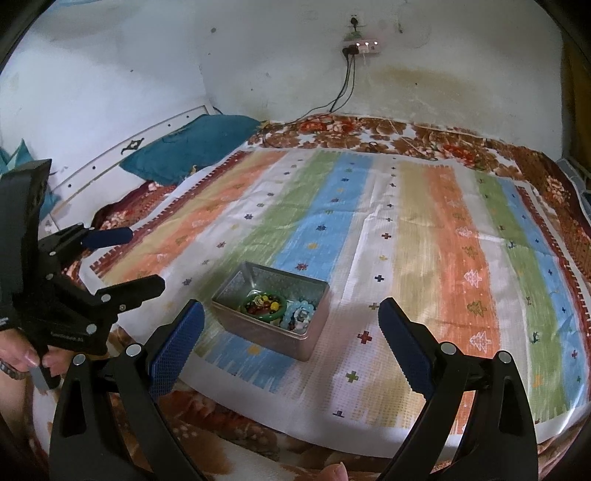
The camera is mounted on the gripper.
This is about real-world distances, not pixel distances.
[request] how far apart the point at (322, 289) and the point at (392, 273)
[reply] 5.7 in
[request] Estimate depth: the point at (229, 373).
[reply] 10.2 in
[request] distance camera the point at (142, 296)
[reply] 5.0 in
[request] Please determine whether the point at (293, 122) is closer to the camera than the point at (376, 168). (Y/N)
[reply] N
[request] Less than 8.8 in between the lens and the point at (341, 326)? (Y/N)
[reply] N
